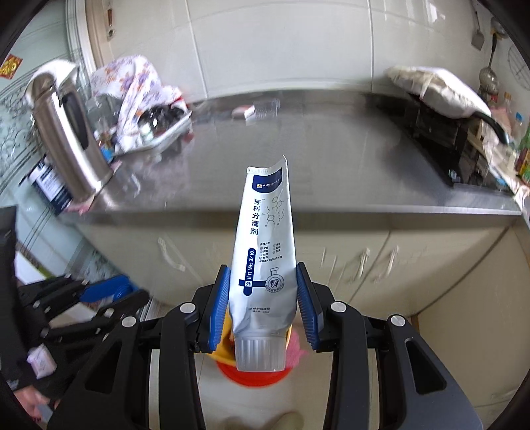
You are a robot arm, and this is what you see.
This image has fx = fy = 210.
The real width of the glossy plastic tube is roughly 3.9 centimetres.
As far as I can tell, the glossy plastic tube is 12.5 centimetres from the camera.
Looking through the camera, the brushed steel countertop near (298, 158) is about 33.8 centimetres away.
